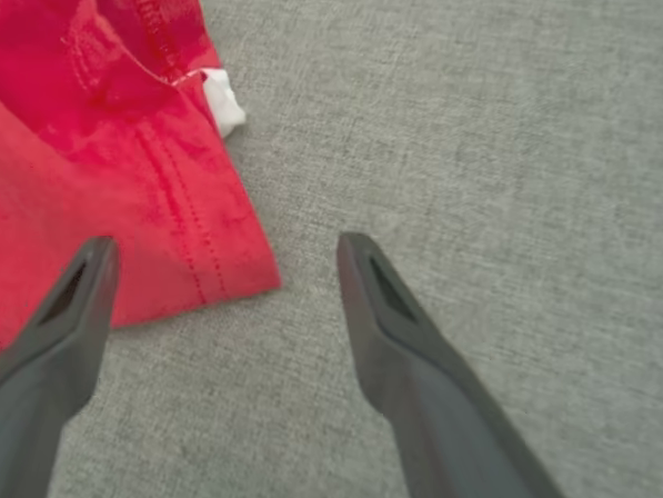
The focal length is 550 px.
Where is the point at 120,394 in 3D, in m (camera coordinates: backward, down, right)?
(-0.129, 0.036, -0.050)

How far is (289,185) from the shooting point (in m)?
0.147

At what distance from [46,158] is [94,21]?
0.125 ft

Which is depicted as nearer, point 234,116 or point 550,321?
point 550,321

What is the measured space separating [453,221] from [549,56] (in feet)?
0.184

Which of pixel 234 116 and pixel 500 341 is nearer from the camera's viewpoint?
pixel 500 341

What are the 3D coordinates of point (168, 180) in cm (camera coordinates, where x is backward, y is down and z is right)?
(-13.1, -1.7, -3.9)

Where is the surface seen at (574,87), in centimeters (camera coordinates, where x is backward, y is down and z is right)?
(-15.3, -4.1, 6.0)

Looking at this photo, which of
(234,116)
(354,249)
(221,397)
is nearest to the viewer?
(354,249)

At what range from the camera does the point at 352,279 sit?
10.3cm

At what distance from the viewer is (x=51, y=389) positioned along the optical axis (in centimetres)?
7.2

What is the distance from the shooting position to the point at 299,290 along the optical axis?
0.135 m

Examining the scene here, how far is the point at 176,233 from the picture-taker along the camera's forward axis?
0.416ft

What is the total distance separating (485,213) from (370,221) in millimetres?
26

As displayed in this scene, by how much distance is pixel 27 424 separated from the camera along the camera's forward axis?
6.5 cm

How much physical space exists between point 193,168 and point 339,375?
5.9 centimetres

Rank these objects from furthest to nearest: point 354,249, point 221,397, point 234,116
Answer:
point 234,116
point 221,397
point 354,249

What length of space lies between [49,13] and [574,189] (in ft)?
0.453

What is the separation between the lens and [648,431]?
121mm

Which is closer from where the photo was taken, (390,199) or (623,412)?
(623,412)

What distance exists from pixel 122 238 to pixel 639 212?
4.56 inches

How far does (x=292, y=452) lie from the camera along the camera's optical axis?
0.402ft

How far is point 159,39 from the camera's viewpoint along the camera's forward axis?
0.141 m
